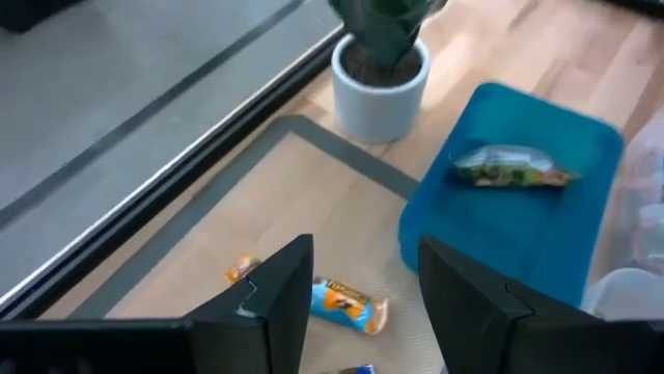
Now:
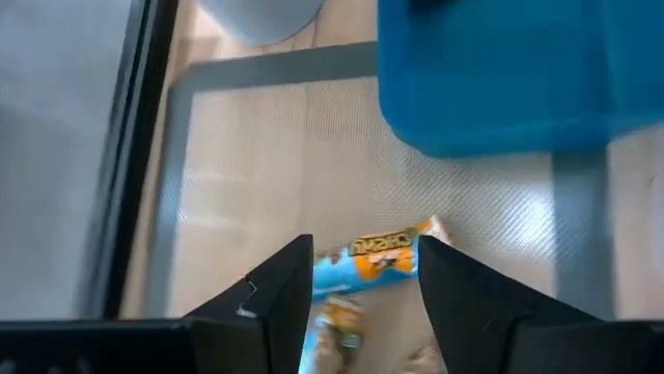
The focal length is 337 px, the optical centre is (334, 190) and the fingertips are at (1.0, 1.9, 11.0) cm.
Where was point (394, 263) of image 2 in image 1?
[348, 308]
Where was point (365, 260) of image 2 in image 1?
[333, 294]
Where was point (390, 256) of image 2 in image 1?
[349, 301]
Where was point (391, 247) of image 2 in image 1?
[353, 297]
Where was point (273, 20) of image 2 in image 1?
[368, 128]
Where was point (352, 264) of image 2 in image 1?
[324, 292]
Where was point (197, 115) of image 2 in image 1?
[281, 145]
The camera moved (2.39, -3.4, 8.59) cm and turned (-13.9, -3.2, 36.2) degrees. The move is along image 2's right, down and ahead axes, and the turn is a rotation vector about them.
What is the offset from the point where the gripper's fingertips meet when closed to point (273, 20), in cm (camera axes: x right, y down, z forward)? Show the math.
In image 1: (368, 128)
Lens distortion: small
Corrected for the turn = (368, 128) rotated by (13.9, 3.2, -36.2) degrees = (316, 28)
Disparity in x = 316 - 273 = 43 px
Pixels from centre = 316 - 334 = -18 px
Depth = (focal length * move right - pixels from centre * move ahead) / disparity = (337 * 2.39 - (-18) * 8.59) / 43 = (805.43 - (-154.62)) / 43 = 960.05 / 43 = 22.3 cm
Right of the camera = (x - centre x) * depth / focal length = (273 - 334) * 22.3 / 337 = -4.0 cm
Down from the camera = (y - centre y) * depth / focal length = (20 - 190) * 22.3 / 337 = -11.2 cm
Offset = (right, down, depth) - fingertips = (-4.0, -11.2, 22.3) - (1.0, 1.9, 11.0) = (-5.0, -13.1, 11.3) cm
Would the fingertips close on that exact spot? no
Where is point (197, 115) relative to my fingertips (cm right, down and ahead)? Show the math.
In image 1: (281, 145)
Lens distortion: small
Corrected for the turn = (281, 145) rotated by (13.9, 3.2, -36.2) degrees = (254, 101)
Disparity in x = 254 - 197 = 57 px
Pixels from centre = 254 - 334 = -80 px
Depth = (focal length * move right - pixels from centre * move ahead) / disparity = (337 * 2.39 - (-80) * 8.59) / 57 = (805.43 - (-687.2)) / 57 = 1492.63 / 57 = 26.2 cm
Right of the camera = (x - centre x) * depth / focal length = (197 - 334) * 26.2 / 337 = -10.7 cm
Down from the camera = (y - centre y) * depth / focal length = (115 - 190) * 26.2 / 337 = -5.8 cm
Offset = (right, down, depth) - fingertips = (-10.7, -5.8, 26.2) - (1.0, 1.9, 11.0) = (-11.7, -7.7, 15.2) cm
Would the fingertips close on that exact spot? no
